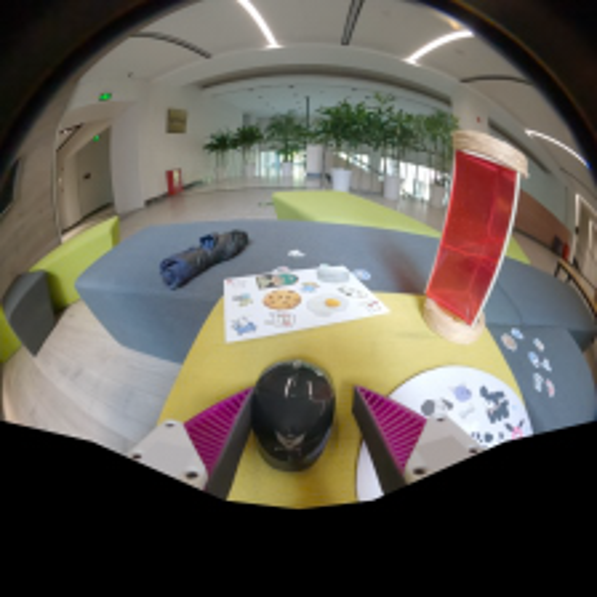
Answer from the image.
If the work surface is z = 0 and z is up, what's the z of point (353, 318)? 0.0 in
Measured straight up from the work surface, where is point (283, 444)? 1.9 in
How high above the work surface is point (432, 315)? 0.6 in
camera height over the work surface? 7.4 in
